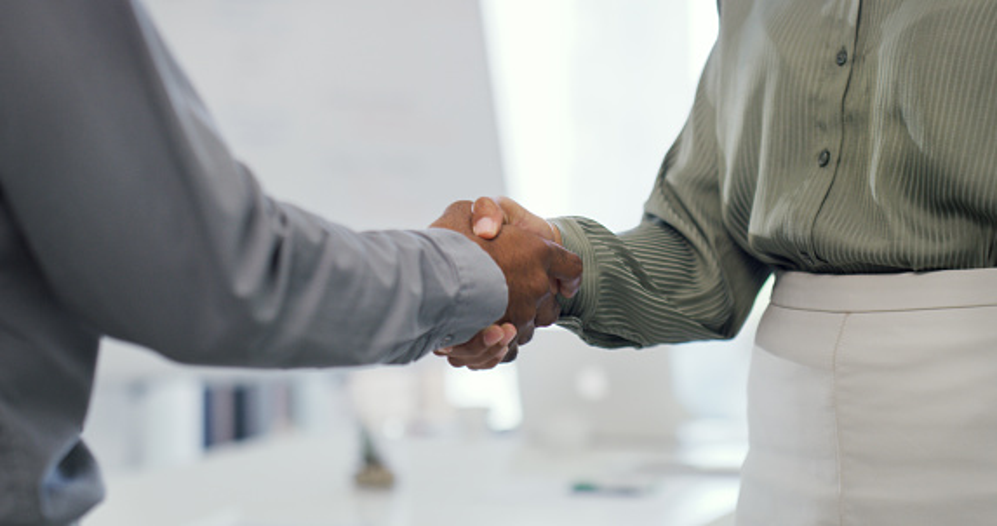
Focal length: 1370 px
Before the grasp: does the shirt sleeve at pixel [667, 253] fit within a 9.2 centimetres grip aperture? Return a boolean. False
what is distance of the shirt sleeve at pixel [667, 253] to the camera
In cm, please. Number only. 117.8
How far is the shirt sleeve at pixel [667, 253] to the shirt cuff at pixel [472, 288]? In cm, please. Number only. 25.7
